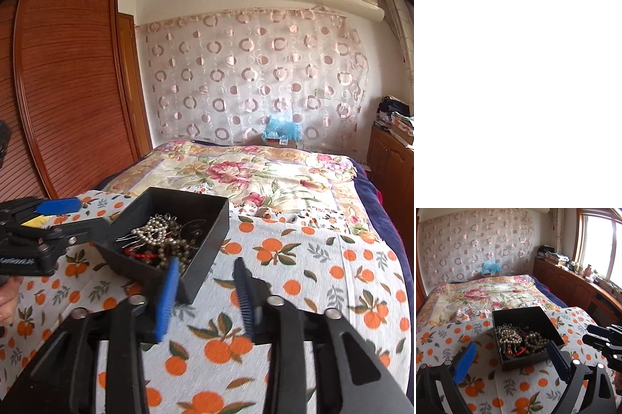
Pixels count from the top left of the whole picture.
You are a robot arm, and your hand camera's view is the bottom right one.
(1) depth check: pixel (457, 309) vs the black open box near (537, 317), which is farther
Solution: pixel (457, 309)
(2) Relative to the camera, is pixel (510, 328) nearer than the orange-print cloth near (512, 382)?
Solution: no
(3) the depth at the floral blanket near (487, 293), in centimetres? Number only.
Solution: 95.6
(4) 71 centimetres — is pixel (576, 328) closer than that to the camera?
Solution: yes
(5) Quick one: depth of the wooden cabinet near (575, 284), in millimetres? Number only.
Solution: 1230
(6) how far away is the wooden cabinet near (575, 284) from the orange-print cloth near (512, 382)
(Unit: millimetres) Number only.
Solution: 1477
